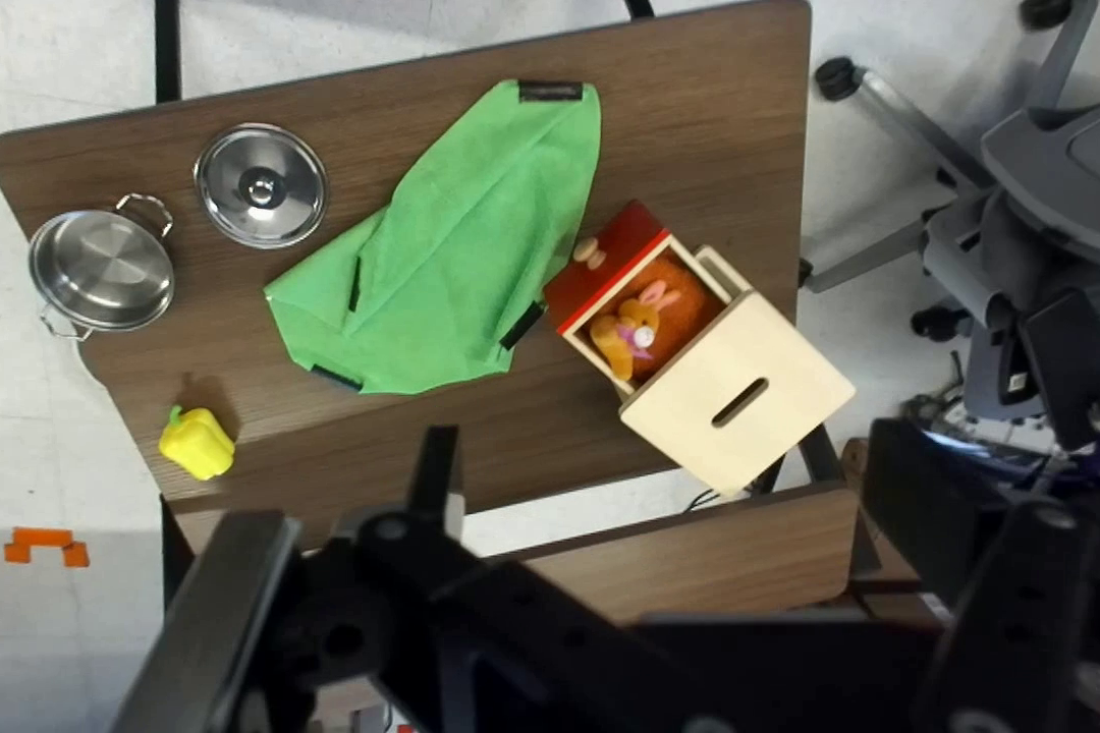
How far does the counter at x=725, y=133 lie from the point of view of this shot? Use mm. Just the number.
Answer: 610
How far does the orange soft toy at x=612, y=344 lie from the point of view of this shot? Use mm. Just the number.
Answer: 557
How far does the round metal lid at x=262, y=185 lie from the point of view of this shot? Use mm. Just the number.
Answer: 579
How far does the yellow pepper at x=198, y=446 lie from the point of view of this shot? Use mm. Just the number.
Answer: 647
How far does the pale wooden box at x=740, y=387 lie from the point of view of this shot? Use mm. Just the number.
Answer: 563
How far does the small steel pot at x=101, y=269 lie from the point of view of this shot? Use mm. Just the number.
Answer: 591
